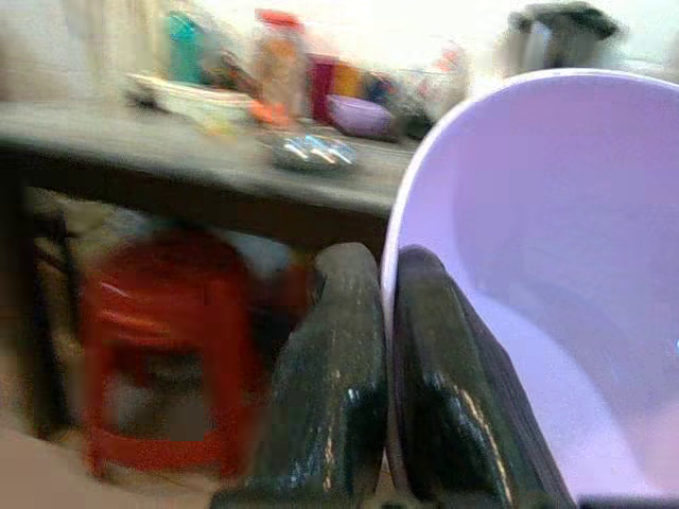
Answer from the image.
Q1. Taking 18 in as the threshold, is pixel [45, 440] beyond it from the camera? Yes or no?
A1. Yes.

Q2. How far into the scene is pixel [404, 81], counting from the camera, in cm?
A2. About 110.8 cm.

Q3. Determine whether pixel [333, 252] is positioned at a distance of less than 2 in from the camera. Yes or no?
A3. No.

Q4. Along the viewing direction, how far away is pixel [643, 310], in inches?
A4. About 5.3 in.

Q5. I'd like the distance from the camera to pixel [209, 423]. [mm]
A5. About 1077 mm.

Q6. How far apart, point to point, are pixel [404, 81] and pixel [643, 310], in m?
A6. About 1.071 m.

